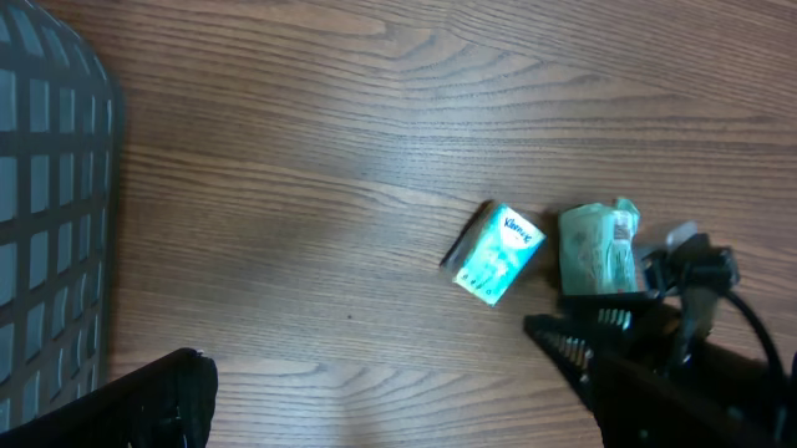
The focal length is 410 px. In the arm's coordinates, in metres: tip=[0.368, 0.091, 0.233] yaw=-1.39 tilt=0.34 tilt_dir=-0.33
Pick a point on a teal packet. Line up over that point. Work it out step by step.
Teal packet: pixel (499, 242)
Where the gripper would land: (349, 217)
Offset right in the image ≈ 0.118 m
Offset up in the image ≈ -0.016 m
Image right, in the arm's axes = (cos(yaw), sin(yaw)) = (cos(-1.39), sin(-1.39)) = (0.180, -0.984)
Image up, in the arm's axes = (-sin(yaw), cos(yaw)) = (0.984, 0.180)
Move = offset right × image right + offset up × image up = 0.118 × (0.180, -0.984) + (-0.016) × (0.984, 0.180) = (0.005, -0.119) m
Goal = tip + move = (0.368, 0.091) + (0.005, -0.119) = (0.373, -0.028) m
Distance to move = √(0.005² + (-0.119)²) = 0.119 m
Lined up already (within 0.02 m)? 0.119 ≥ 0.02, so no
